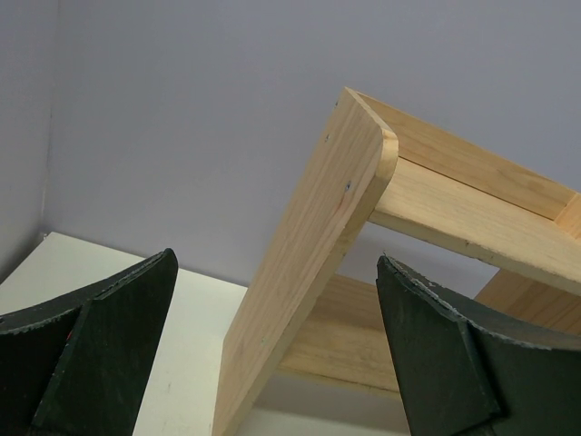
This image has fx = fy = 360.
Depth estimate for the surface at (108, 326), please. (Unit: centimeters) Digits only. 9.5
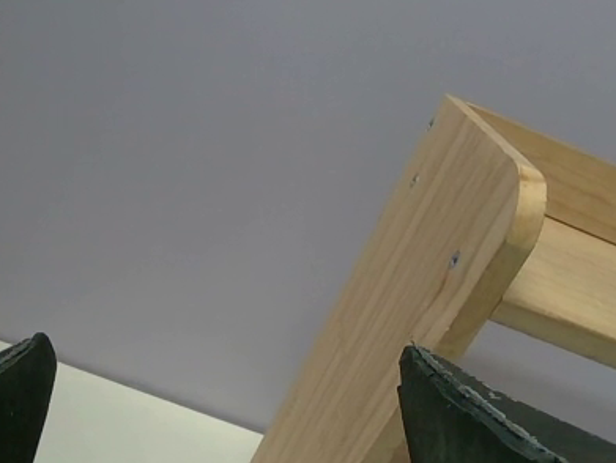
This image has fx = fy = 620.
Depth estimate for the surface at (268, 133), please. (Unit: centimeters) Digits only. 63.6
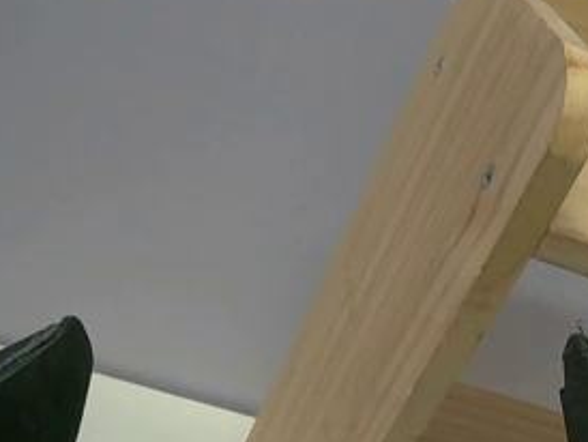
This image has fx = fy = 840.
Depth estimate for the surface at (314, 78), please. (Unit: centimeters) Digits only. 64.3
